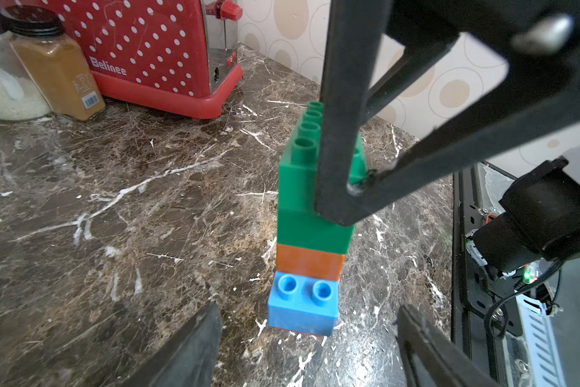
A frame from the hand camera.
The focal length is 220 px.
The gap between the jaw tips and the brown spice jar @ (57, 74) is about 37.0 centimeters.
